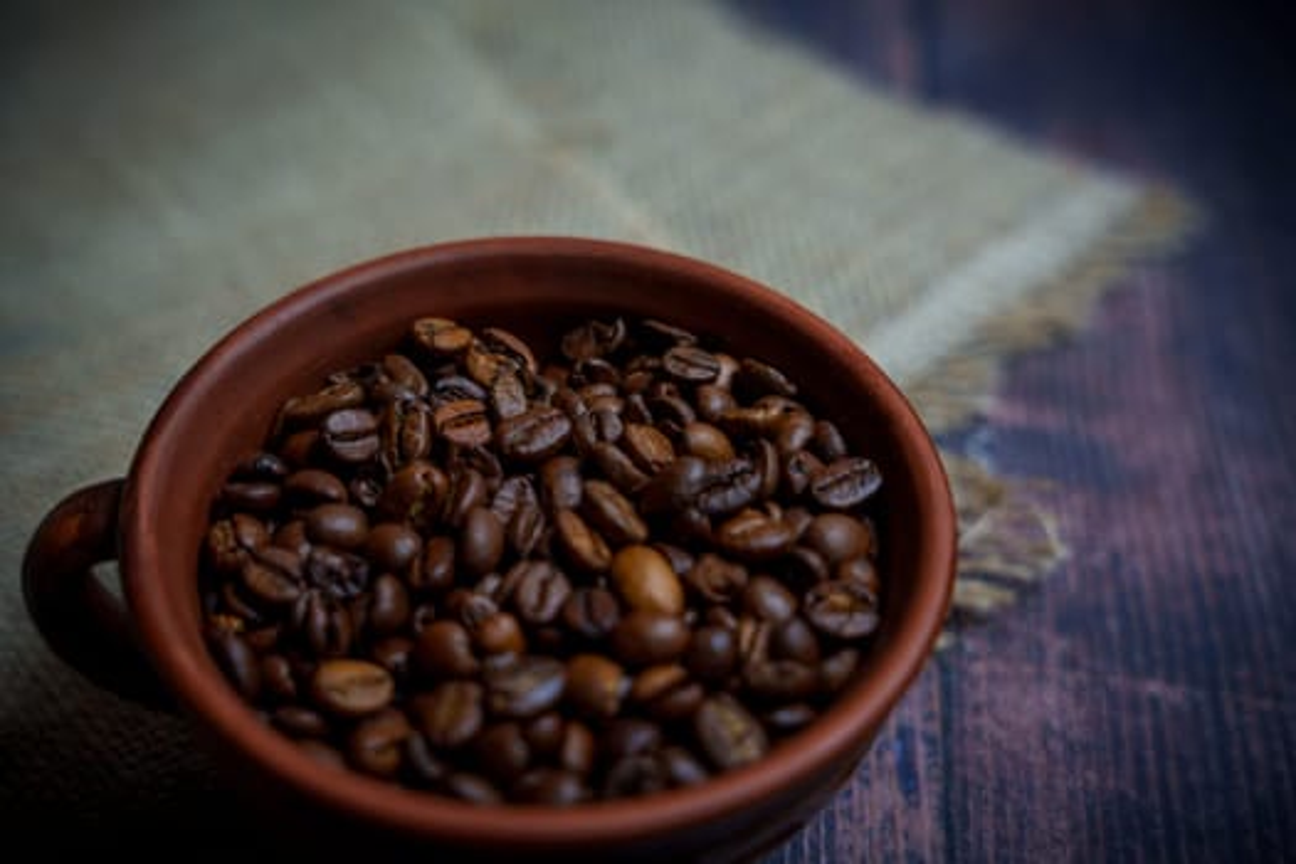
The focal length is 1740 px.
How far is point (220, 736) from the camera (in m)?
0.234
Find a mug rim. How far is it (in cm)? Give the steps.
Position in the image: (536, 820)
Edge pixels: (122, 554), (944, 613)
Size in the image = √((944 - 122)² + (613 - 554)²) = 824 px
True size ≈ 11.2 cm
Depth = focal length × true size / size in the image = 1740 × 11.2 / 824 = 23.7 cm
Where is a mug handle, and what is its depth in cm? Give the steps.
Position in the image: (85, 596)
Edge pixels: (60, 502), (117, 694)
Size in the image = √((117 - 60)² + (694 - 502)²) = 200 px
True size ≈ 3.0 cm
Depth = focal length × true size / size in the image = 1740 × 3.0 / 200 = 26.1 cm
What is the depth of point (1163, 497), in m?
0.376
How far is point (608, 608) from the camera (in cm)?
25.7
